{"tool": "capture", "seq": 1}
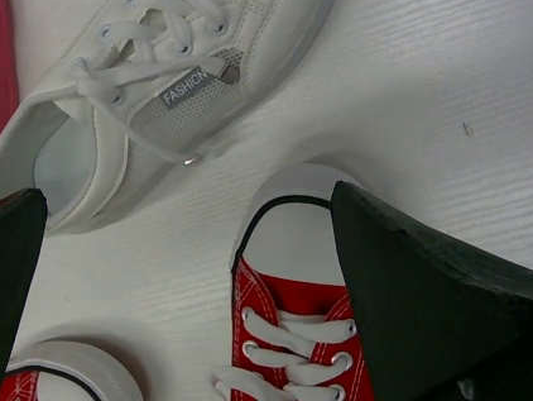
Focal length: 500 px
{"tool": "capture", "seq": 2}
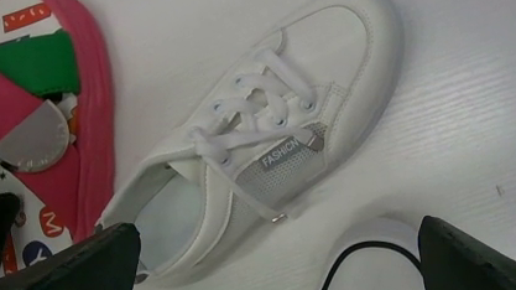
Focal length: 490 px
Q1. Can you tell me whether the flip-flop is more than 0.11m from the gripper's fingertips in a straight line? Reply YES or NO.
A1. YES

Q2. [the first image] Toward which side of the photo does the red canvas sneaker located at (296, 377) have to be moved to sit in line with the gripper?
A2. Left

